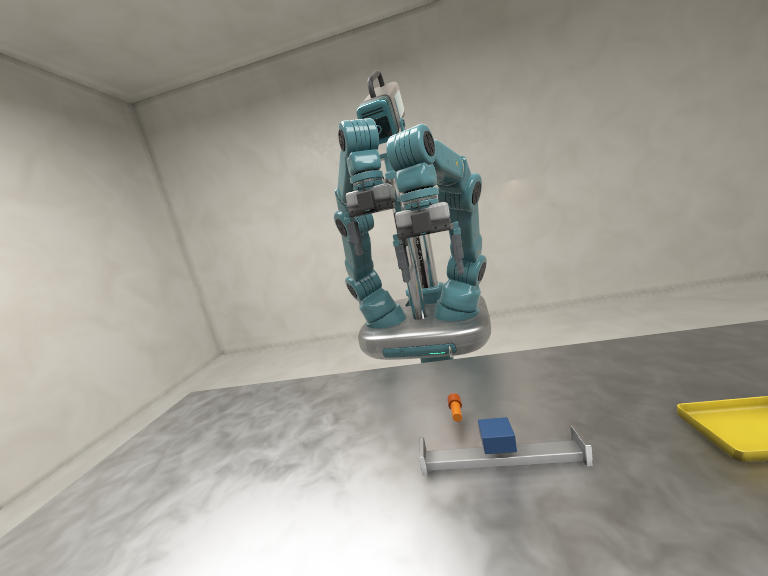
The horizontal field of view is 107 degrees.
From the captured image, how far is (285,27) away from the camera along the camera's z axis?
262.7cm

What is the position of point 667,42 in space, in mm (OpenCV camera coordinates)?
(2548, -2206, 2561)

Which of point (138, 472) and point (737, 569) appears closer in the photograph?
point (737, 569)

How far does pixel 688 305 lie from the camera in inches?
103.40

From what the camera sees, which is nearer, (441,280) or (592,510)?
(592,510)

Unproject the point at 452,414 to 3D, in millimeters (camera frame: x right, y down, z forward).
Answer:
(143, 264, 595)

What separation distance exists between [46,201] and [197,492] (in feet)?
10.648

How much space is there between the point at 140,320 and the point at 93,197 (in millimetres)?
1254

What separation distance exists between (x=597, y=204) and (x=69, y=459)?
5.234m

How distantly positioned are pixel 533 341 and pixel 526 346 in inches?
4.52

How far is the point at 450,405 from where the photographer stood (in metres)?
0.630

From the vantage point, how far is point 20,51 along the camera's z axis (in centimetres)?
228.6

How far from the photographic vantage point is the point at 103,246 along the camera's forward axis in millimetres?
2745

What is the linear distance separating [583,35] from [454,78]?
1.180m

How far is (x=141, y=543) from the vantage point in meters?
0.490

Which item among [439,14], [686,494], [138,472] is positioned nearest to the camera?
[686,494]

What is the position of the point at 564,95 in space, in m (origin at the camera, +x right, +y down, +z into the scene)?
(1.743, -1.859, 2.752)

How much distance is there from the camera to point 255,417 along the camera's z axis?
2.589 ft

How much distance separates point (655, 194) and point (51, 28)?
5.373 metres

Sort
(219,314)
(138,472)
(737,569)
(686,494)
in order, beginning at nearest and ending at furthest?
(737,569)
(686,494)
(138,472)
(219,314)

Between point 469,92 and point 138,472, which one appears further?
point 469,92

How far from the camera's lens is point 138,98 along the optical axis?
3.217 metres

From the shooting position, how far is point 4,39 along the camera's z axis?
2153mm
